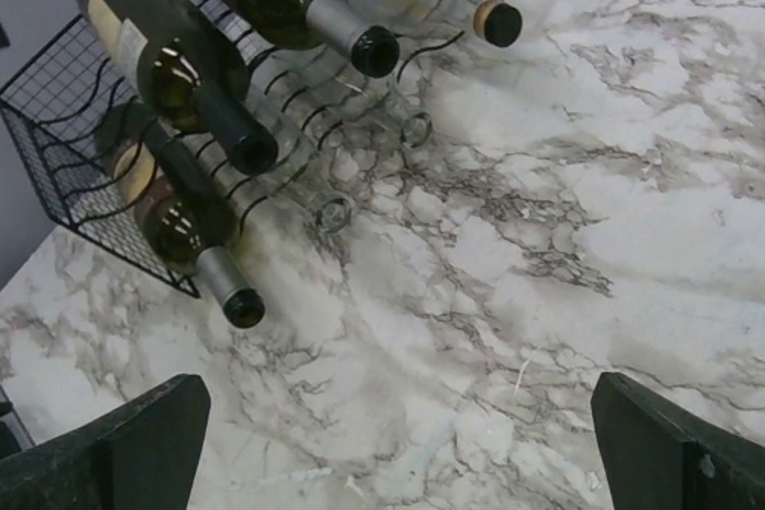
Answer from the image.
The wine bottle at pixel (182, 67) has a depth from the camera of 42.8 cm.
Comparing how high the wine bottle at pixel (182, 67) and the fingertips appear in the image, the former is higher.
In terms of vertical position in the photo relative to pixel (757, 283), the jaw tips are further down.
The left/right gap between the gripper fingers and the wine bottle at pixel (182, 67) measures 15.2 cm to the left.
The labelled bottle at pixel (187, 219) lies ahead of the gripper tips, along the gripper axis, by 30.0 cm.
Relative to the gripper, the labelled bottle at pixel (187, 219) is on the left.
